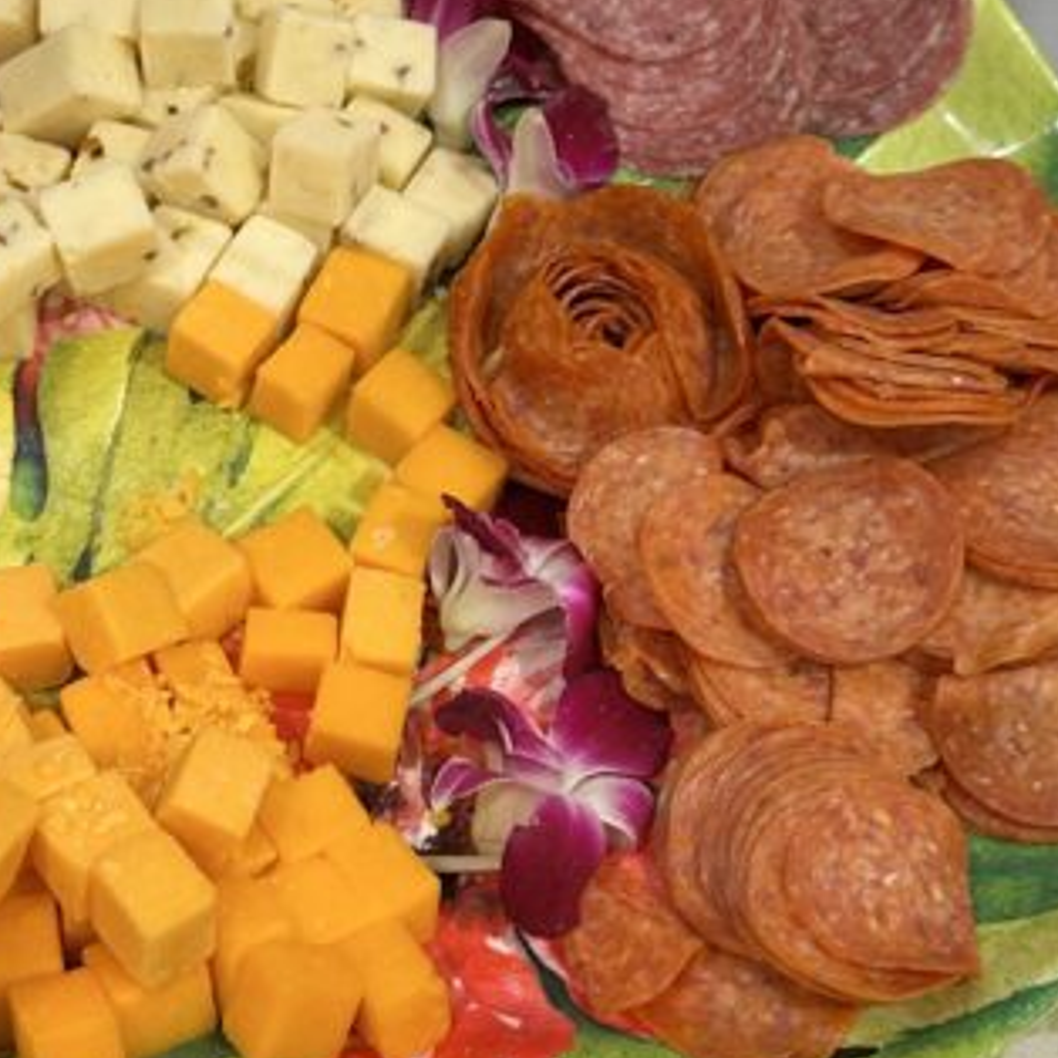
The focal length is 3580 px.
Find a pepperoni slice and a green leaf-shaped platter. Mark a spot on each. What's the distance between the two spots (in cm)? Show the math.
Pepperoni slice: pixel (850, 557), depth ≈ 78.1 cm
Green leaf-shaped platter: pixel (254, 470), depth ≈ 86.4 cm
Offset in the image plane ≈ 13.6 cm
Depth offset = 86.4 − 78.1 = 8.3 cm
Distance = √(offset in the image plane² + depth offset²) = √(13.6² + 8.3²) = 15.9 cm
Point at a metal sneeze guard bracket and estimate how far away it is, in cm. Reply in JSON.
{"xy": [1052, 1], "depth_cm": 97.5}
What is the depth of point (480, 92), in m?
0.90
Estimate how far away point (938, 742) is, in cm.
79.2
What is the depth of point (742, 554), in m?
0.78
